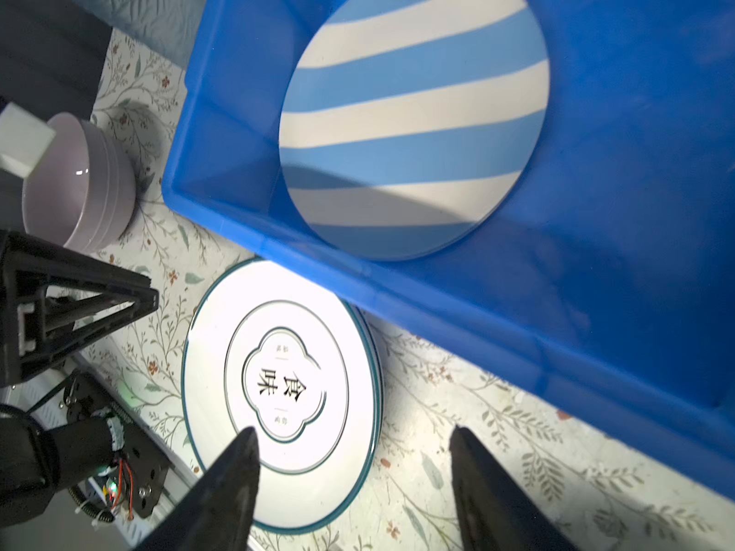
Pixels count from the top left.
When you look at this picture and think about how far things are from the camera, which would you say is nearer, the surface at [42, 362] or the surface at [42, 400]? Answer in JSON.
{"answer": "surface at [42, 362]"}
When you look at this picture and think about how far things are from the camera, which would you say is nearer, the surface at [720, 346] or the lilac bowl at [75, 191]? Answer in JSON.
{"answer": "surface at [720, 346]"}
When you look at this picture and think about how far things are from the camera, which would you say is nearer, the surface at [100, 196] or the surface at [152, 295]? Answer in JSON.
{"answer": "surface at [152, 295]"}
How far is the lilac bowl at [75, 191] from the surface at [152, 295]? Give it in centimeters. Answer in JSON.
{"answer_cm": 33.1}
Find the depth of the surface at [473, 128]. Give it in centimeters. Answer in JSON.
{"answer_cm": 20.8}
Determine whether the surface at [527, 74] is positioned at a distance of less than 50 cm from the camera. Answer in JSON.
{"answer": true}
